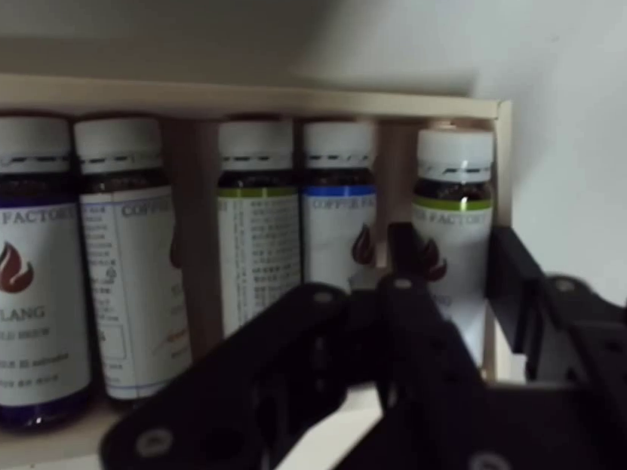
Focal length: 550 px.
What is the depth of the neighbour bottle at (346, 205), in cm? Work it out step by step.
Physical size: about 2.3 cm
Edges: (302, 205), (376, 205)
Size in the image = 376 - 302 = 74 px
Distance = focal length * physical size / size in the image = 550 * 2.3 / 74 = 17.1 cm
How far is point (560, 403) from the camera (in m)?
0.093
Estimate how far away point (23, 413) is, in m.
0.142
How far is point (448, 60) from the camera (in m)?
0.200
